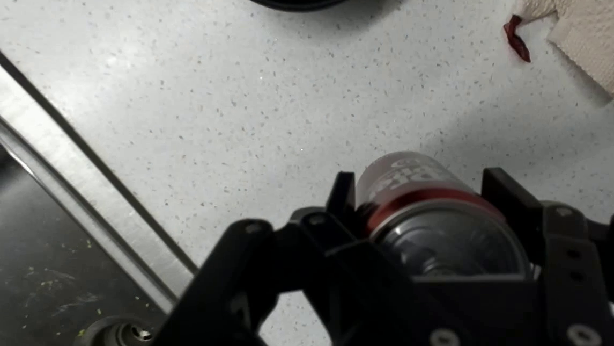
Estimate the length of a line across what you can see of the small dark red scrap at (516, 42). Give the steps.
Physical span ≈ 3.0 cm
Endpoints: (511, 16), (519, 57)
Apparent span = √((519 − 511)² + (57 − 16)²) = 42 px
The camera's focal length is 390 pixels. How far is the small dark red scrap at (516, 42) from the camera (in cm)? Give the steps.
Depth = focal length × physical span / apparent span = 390 × 3.0 / 42 = 27.9 cm
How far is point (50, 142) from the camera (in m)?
0.289
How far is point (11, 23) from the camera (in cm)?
26.9
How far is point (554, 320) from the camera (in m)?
0.075
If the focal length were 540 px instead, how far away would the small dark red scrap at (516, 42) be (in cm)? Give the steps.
Depth = focal length × physical span / apparent span = 540 × 3.0 / 42 = 38.6 cm
